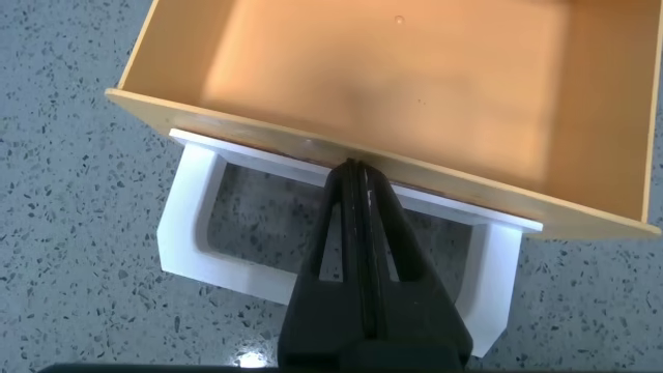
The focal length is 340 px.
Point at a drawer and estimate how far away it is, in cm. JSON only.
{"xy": [484, 94], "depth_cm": 17.0}
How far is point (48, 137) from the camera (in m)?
0.186
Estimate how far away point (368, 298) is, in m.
0.079
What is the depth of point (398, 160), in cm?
11.2
